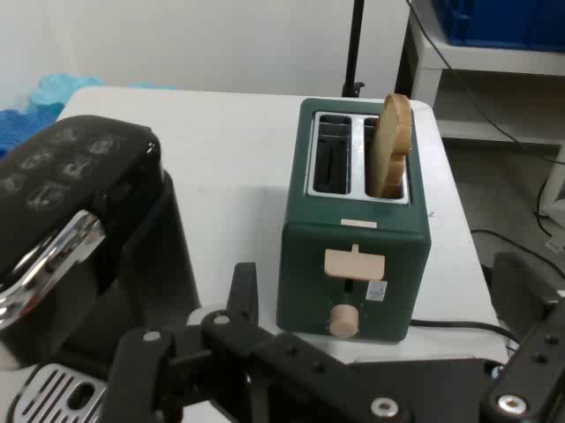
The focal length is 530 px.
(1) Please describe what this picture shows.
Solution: A green toaster with bread in one of its slots stands on a white table beside a black appliance, with black gripper parts visible in the foreground.
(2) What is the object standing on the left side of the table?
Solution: A black coffee machine
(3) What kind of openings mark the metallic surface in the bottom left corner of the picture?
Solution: Parallel slots
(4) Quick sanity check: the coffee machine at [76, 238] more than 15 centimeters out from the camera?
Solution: Yes.
